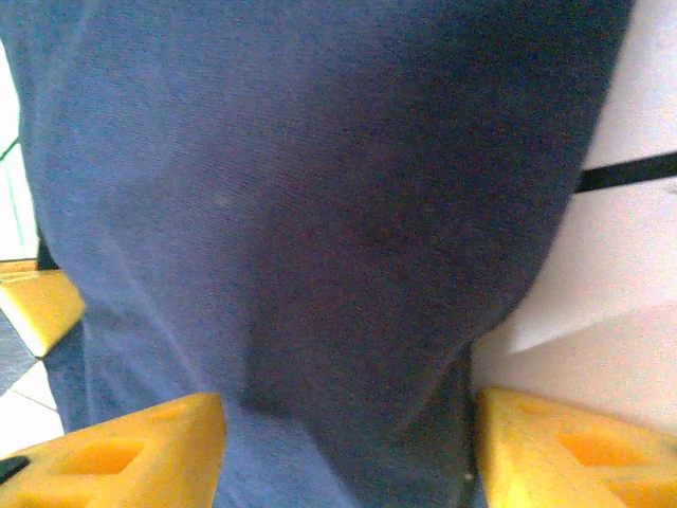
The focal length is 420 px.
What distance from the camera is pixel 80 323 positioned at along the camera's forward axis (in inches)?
7.21

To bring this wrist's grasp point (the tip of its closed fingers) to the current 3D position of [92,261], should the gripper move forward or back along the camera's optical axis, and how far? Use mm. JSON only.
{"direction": "forward", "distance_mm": 52}

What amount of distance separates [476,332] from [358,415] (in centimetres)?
3.0

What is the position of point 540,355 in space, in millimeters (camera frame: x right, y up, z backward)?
(41, -19, -84)

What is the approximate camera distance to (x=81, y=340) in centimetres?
18.1

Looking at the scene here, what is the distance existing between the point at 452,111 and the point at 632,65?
0.029 m

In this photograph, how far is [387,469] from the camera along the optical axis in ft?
0.297

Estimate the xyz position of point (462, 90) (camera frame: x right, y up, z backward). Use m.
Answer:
(0.021, 0.029, -0.071)

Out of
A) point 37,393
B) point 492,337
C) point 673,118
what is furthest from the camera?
point 37,393

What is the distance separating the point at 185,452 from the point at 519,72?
86 mm

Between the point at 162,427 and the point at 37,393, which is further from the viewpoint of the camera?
the point at 37,393

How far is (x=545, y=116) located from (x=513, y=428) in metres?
0.054

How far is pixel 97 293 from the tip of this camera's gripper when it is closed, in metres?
0.110

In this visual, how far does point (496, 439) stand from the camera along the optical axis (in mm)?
79

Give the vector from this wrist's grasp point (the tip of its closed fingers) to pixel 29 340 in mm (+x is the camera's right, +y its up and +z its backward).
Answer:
(-129, 1, -77)

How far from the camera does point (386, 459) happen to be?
0.090m

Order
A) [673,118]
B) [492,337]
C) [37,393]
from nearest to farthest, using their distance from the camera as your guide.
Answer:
[673,118]
[492,337]
[37,393]

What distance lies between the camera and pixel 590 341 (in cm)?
7.7

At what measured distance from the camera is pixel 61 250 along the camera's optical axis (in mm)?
153

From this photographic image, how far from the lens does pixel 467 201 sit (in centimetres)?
7.6

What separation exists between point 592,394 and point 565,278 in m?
0.023

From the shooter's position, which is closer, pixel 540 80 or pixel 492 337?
pixel 540 80

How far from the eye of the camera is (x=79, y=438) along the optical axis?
0.070 meters

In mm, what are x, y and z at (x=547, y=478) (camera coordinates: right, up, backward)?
(31, -32, -61)

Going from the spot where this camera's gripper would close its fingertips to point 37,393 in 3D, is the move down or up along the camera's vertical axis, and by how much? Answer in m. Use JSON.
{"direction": "down", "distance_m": 0.080}

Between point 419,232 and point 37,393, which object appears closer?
point 419,232
